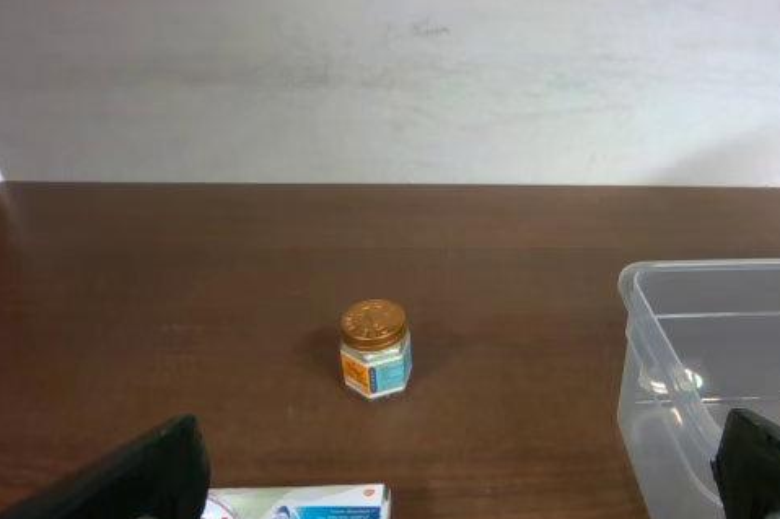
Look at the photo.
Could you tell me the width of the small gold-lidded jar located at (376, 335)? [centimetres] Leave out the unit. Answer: 4.3
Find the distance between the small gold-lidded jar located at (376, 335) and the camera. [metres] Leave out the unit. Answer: 0.318
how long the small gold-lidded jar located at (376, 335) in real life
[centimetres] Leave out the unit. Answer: 6.1
